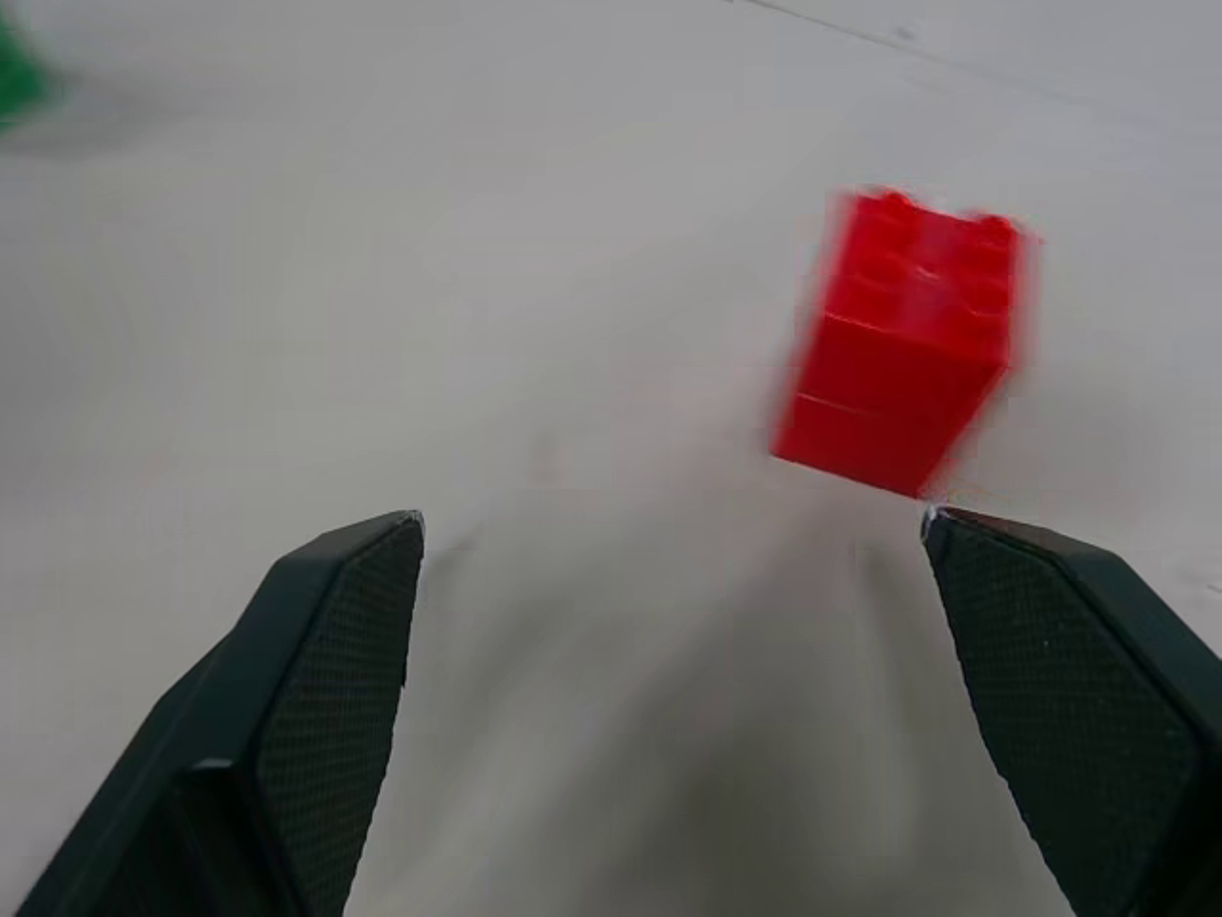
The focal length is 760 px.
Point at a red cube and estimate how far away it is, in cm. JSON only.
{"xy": [900, 344], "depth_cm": 10.9}
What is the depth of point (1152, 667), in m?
0.06
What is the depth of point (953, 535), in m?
0.09
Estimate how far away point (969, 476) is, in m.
0.13
